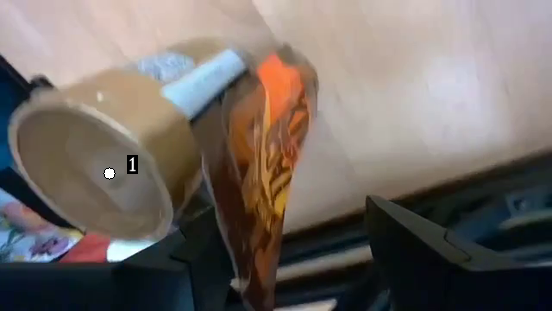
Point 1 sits 0.069m from the gripper's fingertips.
